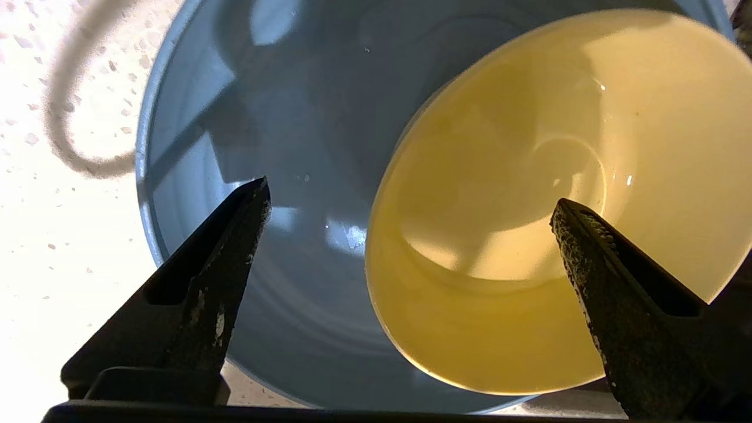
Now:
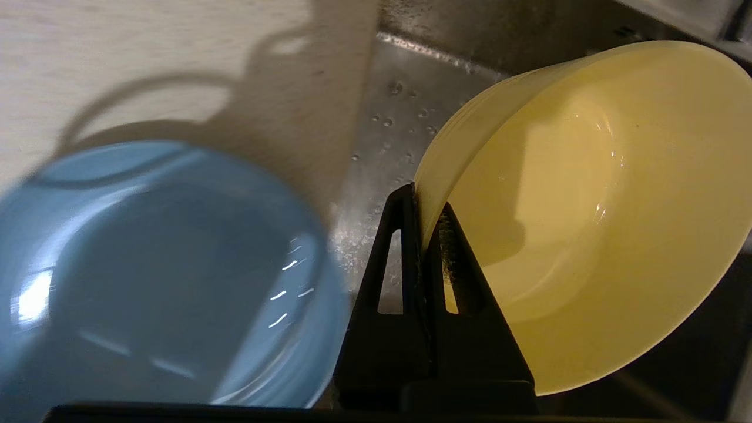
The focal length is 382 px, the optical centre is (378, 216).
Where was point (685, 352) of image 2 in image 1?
out of view
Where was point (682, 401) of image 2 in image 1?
out of view
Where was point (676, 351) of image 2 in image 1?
out of view
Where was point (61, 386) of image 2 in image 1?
[282, 269]
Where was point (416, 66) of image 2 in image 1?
out of view
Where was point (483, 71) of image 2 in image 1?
out of view
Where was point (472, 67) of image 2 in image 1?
out of view
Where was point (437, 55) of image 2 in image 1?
out of view
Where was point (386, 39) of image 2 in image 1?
out of view
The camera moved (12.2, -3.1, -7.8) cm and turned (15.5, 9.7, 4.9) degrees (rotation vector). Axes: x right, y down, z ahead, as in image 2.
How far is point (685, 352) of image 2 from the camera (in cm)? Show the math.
Same point in image 1: out of view, so can't triangulate
Depth by eye ≈ 46.9 cm
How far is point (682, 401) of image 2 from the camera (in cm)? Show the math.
Same point in image 1: out of view, so can't triangulate
Depth by eye ≈ 47.8 cm
